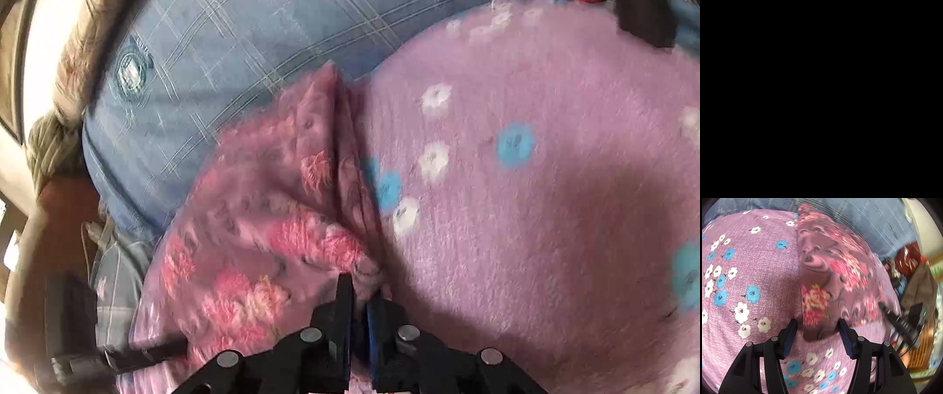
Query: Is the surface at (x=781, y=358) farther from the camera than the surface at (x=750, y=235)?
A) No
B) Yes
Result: A
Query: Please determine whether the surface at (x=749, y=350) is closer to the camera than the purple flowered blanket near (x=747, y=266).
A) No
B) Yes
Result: B
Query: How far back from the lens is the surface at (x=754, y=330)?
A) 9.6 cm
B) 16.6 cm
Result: A
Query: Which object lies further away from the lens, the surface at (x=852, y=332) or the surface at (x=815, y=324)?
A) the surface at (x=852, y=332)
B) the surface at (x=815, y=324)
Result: B
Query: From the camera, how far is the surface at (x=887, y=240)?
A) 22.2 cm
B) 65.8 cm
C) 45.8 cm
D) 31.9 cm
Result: D
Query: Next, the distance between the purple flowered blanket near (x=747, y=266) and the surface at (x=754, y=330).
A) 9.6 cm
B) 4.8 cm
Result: A
